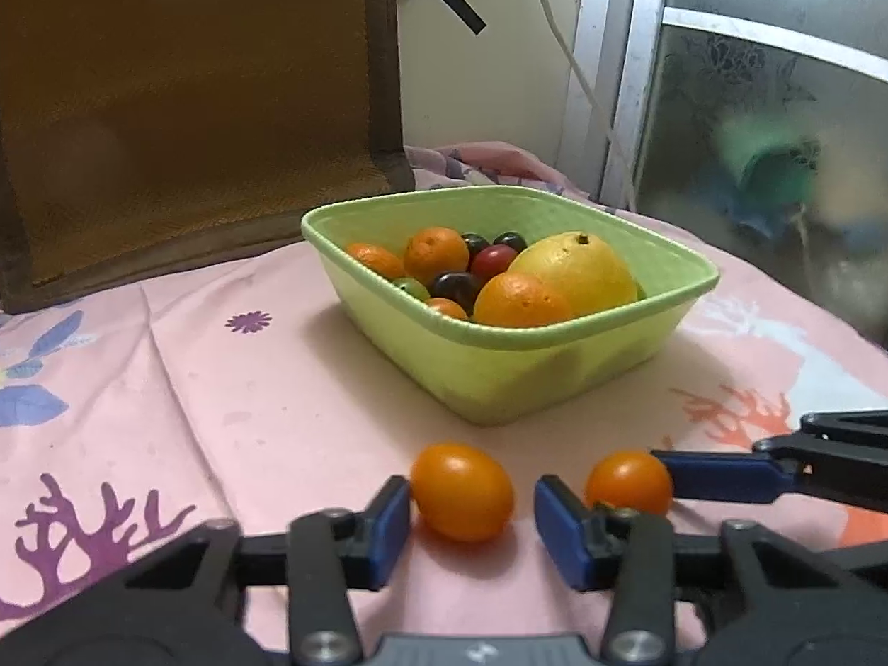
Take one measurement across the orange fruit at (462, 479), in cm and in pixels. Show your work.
True size ~ 2.9 cm
Edges: (462, 444), (462, 541)
Size in pixels = 541 - 444 = 97 px
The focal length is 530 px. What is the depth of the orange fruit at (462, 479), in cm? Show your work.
Depth = focal length * true size / size in pixels = 530 * 2.9 / 97 = 15.8 cm
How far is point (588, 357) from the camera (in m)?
0.206
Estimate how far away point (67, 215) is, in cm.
30.3
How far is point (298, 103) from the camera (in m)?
0.388
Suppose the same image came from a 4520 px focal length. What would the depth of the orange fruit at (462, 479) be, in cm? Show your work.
Depth = focal length * true size / size in pixels = 4520 * 2.9 / 97 = 135.1 cm
